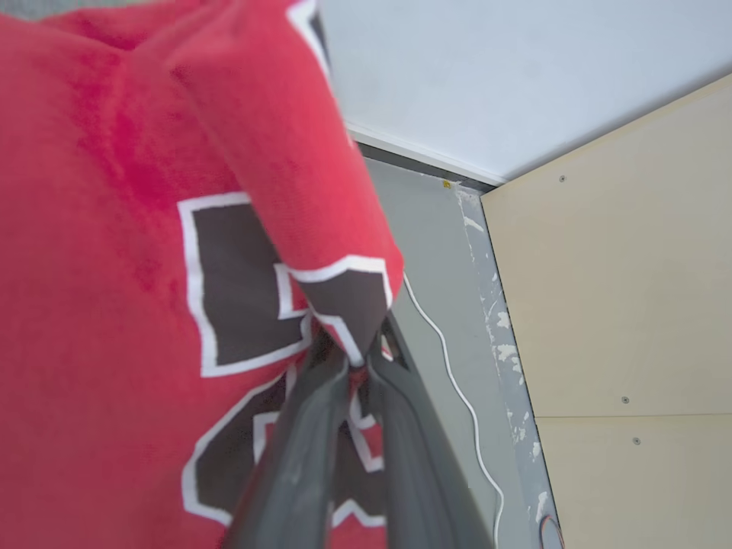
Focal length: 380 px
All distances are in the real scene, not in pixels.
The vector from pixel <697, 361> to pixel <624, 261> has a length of 205 mm.
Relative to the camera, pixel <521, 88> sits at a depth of 568 mm.
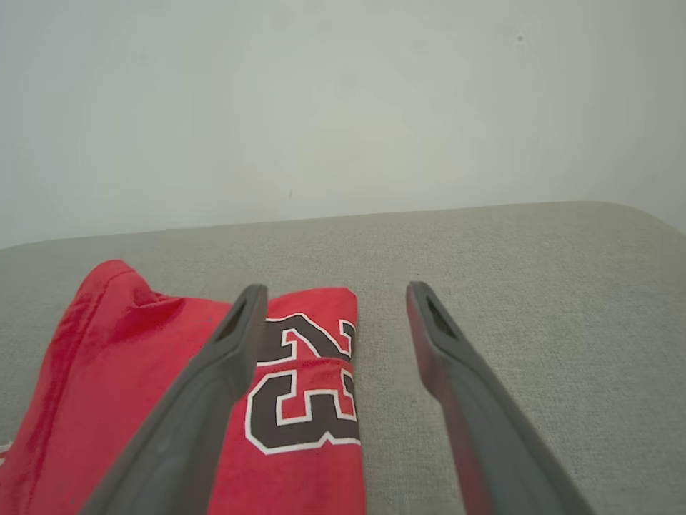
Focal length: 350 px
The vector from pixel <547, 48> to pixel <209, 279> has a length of 563 mm.
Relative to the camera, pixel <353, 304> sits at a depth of 260 mm.
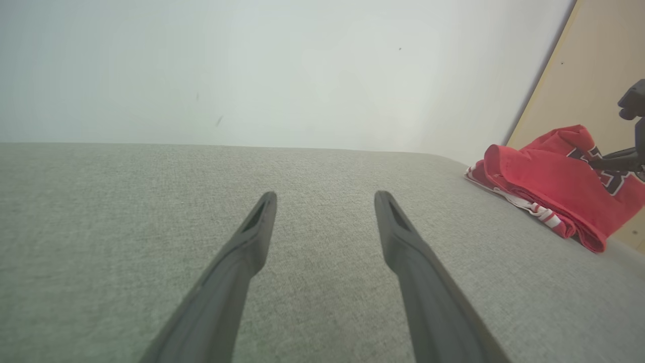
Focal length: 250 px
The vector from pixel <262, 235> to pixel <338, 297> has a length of 59 mm.
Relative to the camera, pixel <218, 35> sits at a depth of 353 mm.
